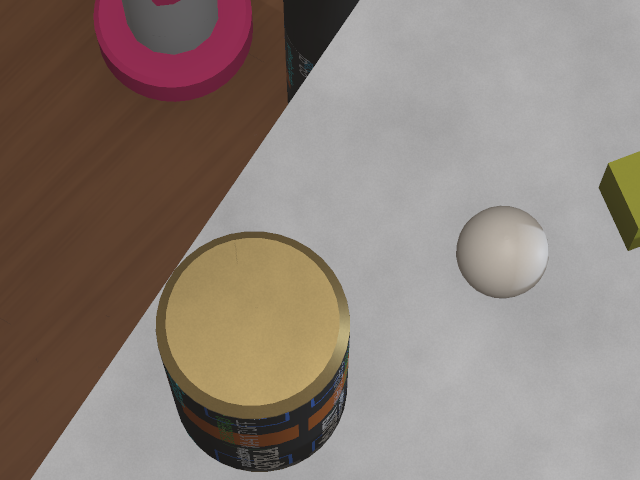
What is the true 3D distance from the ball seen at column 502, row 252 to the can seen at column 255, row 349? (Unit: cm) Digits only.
13.8
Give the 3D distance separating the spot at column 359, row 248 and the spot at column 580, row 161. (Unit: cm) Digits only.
10.7
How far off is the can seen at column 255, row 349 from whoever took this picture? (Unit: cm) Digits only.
75.5
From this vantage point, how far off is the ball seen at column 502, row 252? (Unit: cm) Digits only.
84.1
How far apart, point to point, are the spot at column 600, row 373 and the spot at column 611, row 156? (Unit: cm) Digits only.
10.0
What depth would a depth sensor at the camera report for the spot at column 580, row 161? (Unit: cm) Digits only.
89.5
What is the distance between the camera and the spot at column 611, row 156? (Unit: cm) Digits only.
89.6
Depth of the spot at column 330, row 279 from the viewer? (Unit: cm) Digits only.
76.5
